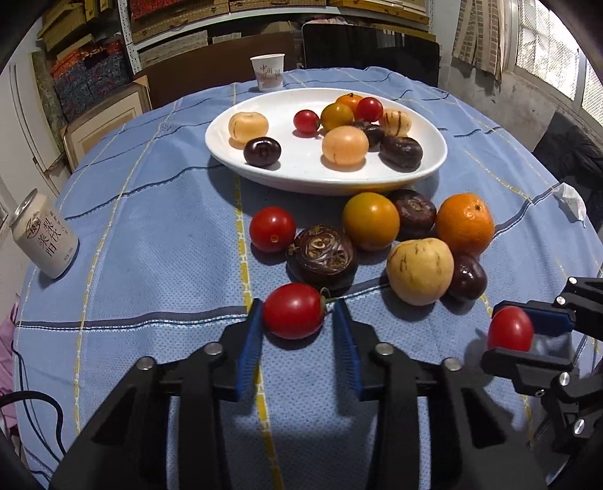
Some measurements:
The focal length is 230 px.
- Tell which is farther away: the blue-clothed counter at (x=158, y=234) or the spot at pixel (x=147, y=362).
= blue-clothed counter at (x=158, y=234)
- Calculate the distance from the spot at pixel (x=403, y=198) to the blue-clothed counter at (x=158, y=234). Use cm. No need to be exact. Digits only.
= 20
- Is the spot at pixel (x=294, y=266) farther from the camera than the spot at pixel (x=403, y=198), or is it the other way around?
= spot at pixel (x=403, y=198)
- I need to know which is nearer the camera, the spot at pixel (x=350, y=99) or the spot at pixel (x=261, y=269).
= spot at pixel (x=261, y=269)
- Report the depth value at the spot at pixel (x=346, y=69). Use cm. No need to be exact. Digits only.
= 53
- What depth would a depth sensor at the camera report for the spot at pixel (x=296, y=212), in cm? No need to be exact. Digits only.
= 18
